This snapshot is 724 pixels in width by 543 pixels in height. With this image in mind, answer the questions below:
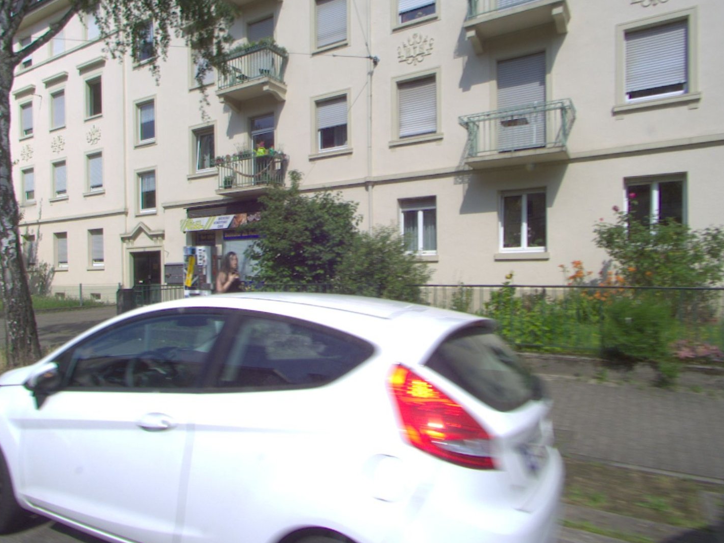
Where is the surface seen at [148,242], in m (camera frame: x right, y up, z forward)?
(-8.80, 1.15, 20.01)

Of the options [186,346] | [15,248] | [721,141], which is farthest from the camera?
[721,141]

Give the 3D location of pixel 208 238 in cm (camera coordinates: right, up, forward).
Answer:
(-579, 121, 1846)

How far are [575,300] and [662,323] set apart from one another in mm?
4874

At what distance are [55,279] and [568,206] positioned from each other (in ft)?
74.4

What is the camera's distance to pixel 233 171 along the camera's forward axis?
57.4 feet

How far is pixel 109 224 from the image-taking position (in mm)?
21127

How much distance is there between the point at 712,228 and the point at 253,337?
11.7 m

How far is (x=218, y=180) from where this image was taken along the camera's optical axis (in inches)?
707

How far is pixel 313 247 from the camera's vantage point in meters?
9.95

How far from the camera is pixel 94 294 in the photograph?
71.8 feet

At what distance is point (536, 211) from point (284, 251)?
1087cm

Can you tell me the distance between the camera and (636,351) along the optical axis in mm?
6155

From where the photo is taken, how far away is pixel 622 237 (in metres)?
10.5

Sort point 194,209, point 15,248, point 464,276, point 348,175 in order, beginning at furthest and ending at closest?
point 194,209 > point 348,175 > point 464,276 > point 15,248

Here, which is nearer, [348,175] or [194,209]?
[348,175]

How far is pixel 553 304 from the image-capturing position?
12.2 meters

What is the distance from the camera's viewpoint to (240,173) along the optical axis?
1663 centimetres

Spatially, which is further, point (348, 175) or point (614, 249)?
point (348, 175)

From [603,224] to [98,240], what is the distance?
20125 millimetres

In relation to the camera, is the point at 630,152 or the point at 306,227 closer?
the point at 306,227

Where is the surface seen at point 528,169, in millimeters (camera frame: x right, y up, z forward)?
(4111, 2450, 12690)

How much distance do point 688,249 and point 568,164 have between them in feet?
10.2
